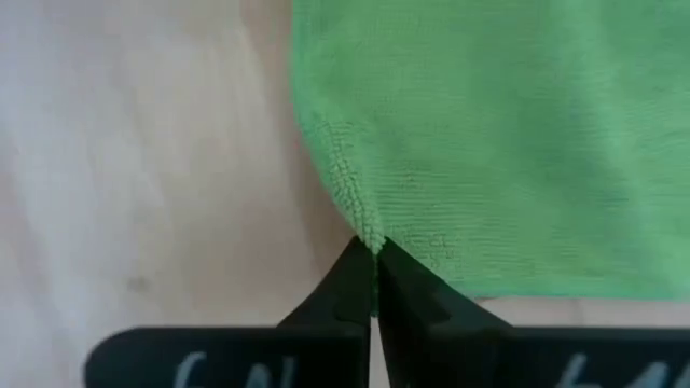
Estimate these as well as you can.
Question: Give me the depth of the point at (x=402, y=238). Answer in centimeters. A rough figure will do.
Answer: 12 centimeters

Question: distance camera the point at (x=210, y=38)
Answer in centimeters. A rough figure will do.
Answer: 12 centimeters

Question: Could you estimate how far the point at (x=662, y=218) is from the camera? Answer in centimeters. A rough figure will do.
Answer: 13 centimeters

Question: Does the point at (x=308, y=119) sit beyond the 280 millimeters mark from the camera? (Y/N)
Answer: N

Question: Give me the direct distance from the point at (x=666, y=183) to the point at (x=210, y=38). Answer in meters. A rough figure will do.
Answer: 0.17 meters

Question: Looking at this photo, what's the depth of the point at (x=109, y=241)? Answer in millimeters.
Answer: 119 millimeters

